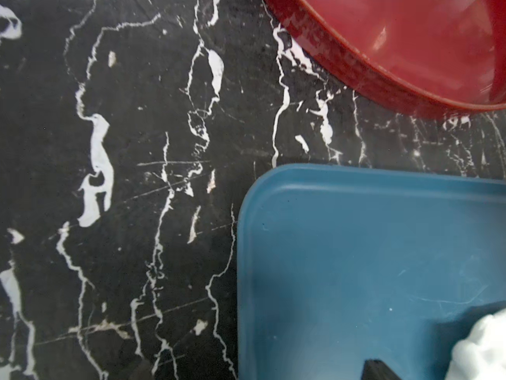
Prompt: If the blue tray @ (379, 259) were slid straight up to the top edge of the photo, would it still be in the left half?
Response: no

Prompt: Relative to the red plate @ (439, 58), is steering to the left a move toward or away from it?
Response: away from

